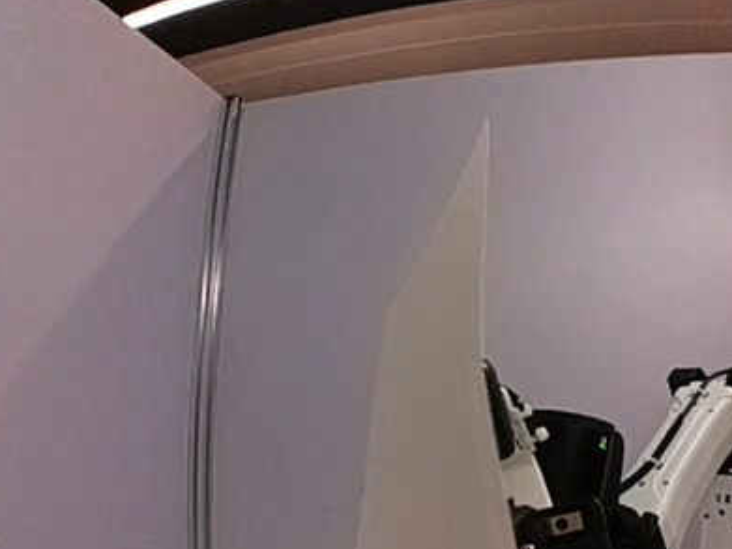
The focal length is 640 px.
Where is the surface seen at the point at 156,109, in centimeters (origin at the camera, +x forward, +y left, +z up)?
(96.9, 33.9, 26.3)

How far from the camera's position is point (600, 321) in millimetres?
808

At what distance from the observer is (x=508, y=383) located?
32.96 inches

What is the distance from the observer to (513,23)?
239.8 centimetres

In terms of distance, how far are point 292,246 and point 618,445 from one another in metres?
0.745

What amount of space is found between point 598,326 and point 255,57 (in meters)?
2.518

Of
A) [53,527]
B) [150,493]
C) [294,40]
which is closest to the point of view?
[53,527]

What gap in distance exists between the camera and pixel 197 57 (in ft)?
10.103

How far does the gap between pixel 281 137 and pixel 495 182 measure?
393mm

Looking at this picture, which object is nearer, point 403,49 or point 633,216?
point 633,216

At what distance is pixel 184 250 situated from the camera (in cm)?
103.4

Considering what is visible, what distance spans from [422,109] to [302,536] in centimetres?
69.0

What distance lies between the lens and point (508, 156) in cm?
91.0

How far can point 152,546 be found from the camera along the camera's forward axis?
0.895 metres

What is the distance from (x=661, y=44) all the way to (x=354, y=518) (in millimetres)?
2084

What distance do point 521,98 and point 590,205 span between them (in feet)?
0.665

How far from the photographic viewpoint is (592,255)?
830mm

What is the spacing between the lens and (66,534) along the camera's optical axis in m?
0.745

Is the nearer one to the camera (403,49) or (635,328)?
(635,328)

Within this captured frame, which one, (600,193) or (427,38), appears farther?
(427,38)

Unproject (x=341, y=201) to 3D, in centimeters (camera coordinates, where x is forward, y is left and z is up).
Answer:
(101.2, 3.9, 11.6)

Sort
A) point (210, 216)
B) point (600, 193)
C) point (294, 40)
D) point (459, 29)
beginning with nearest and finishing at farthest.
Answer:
point (600, 193) → point (210, 216) → point (459, 29) → point (294, 40)

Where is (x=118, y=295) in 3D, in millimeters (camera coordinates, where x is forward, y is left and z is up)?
(889, 362, -26)
